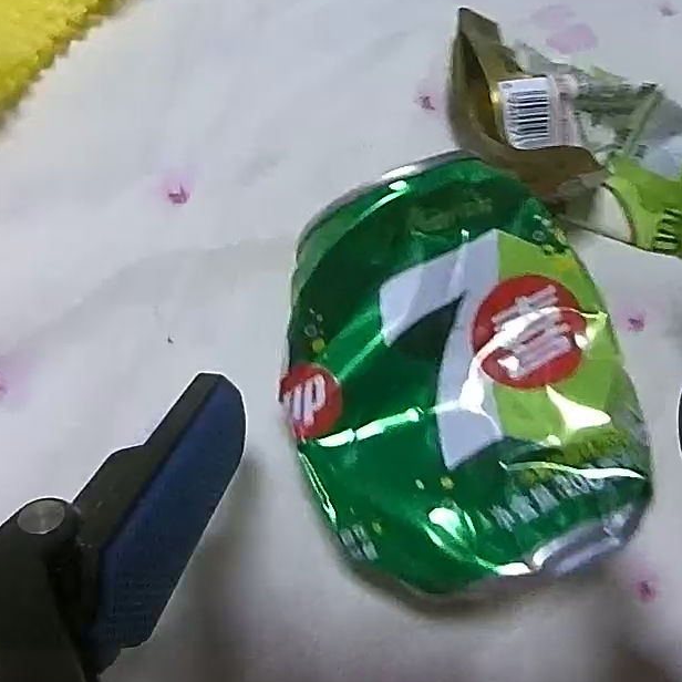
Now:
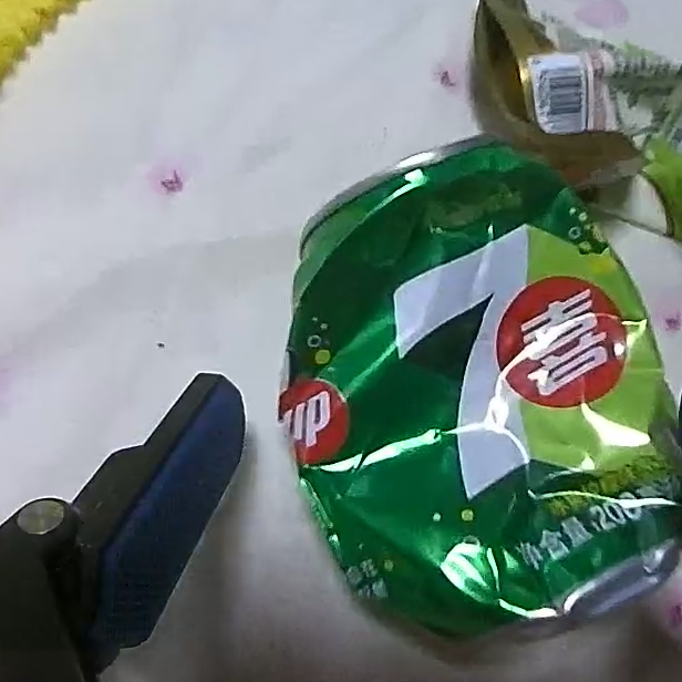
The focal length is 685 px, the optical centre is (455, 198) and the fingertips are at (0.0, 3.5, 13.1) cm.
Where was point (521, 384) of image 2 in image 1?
[494, 369]
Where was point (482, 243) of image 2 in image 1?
[457, 244]
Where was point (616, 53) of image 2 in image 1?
[581, 77]
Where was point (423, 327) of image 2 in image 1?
[407, 319]
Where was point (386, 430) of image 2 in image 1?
[374, 409]
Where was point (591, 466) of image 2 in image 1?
[557, 441]
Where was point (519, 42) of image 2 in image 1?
[491, 67]
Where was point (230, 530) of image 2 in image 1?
[228, 512]
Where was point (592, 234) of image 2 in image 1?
[555, 237]
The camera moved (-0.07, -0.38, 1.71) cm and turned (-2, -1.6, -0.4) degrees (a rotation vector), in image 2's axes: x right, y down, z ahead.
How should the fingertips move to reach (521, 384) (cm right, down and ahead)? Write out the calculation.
Match in image 1: (494, 369)
Lens distortion: small
Corrected for the turn = (494, 369) rotated by (2, 1.6, 0.4) degrees = (512, 344)
Parallax in y = 344 - 384 = -40 px
Pixels from centre = 344 - 198 = 146 px
Depth = (focal length * move down - pixels from centre * move ahead) / parallax = (685 * (-0.38) - 146 * 1.71) / (-40) = (-260.3 - 249.66) / (-40) = -509.96 / (-40) = 12.7 cm
Right of the camera = (x - centre x) * depth / focal length = (521 - 455) * 12.7 / 685 = 1.2 cm
Down from the camera = (y - centre y) * depth / focal length = (384 - 198) * 12.7 / 685 = 3.4 cm
Offset = (right, down, depth) - fingertips = (1.2, 3.4, 12.7) - (0.0, 3.5, 13.1) = (1.2, -0.1, -0.4) cm
Between the fingers? yes
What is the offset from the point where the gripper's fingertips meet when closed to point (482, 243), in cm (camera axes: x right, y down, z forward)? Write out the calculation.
Match in image 1: (457, 244)
Lens distortion: small
Corrected for the turn = (457, 244) rotated by (2, 1.6, 0.4) degrees = (476, 220)
Parallax in y = 220 - 243 = -23 px
Pixels from centre = 220 - 198 = 22 px
Depth = (focal length * move down - pixels from centre * move ahead) / parallax = (685 * (-0.38) - 22 * 1.71) / (-23) = (-260.3 - 37.62) / (-23) = -297.92 / (-23) = 13.0 cm
Right of the camera = (x - centre x) * depth / focal length = (482 - 455) * 13.0 / 685 = 0.5 cm
Down from the camera = (y - centre y) * depth / focal length = (243 - 198) * 13.0 / 685 = 0.9 cm
Offset = (right, down, depth) - fingertips = (0.5, 0.9, 13.0) - (0.0, 3.5, 13.1) = (0.5, -2.6, -0.1) cm
Between the fingers? no
